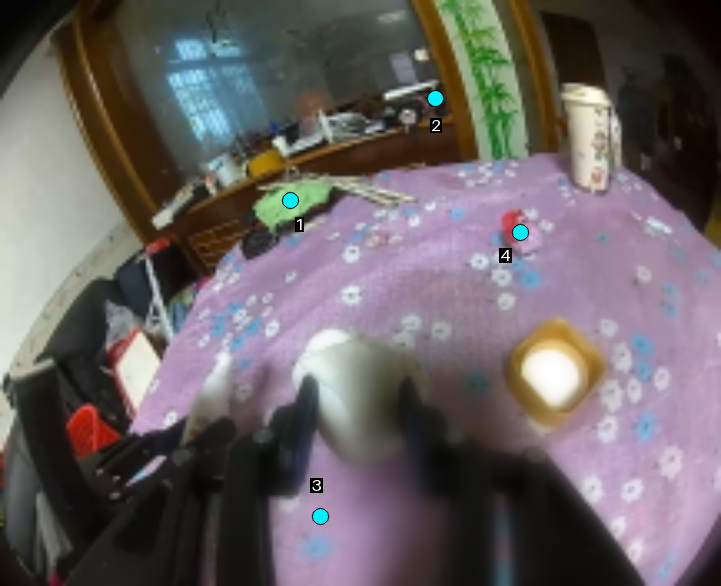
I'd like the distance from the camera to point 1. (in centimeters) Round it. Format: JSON {"answer_cm": 47}
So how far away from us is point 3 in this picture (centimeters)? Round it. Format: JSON {"answer_cm": 15}
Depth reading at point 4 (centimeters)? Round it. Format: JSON {"answer_cm": 26}
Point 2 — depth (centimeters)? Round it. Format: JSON {"answer_cm": 53}
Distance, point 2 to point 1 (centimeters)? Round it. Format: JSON {"answer_cm": 47}
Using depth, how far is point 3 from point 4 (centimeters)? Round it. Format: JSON {"answer_cm": 32}
